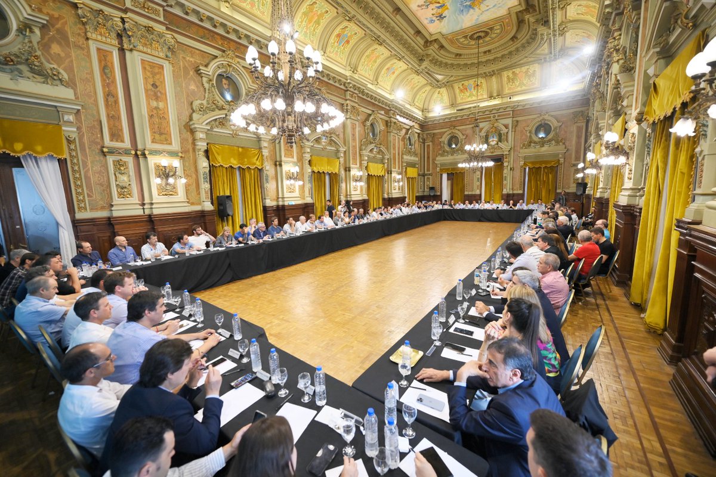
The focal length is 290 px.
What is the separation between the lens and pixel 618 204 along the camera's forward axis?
5547 millimetres

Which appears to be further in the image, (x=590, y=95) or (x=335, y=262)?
(x=590, y=95)

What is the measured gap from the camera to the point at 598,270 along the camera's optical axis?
4875 millimetres

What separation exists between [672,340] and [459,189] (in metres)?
16.3

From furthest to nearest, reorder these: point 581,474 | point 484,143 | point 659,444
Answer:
1. point 484,143
2. point 659,444
3. point 581,474

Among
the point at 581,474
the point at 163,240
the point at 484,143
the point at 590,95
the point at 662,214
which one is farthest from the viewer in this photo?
the point at 484,143

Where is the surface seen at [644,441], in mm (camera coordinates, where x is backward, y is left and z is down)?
(-2158, -2124, 1505)

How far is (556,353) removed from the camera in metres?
2.08

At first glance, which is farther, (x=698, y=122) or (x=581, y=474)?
(x=698, y=122)

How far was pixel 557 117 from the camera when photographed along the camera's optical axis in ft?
49.2

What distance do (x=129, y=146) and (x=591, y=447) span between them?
28.6ft

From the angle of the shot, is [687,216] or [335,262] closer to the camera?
[687,216]

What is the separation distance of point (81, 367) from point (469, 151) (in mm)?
15112

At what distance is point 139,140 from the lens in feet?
22.1

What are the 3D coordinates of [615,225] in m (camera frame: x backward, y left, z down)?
(-6.26, -5.53, -0.29)

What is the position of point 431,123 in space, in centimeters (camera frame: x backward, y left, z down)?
(-1820, -460, -721)

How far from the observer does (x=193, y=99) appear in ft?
25.0

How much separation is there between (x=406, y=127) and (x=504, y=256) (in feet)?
45.4

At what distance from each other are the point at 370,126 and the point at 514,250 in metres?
11.6

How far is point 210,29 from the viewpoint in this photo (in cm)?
772

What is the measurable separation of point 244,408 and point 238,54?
972cm

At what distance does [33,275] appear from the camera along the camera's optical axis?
302 centimetres

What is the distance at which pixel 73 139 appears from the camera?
587cm
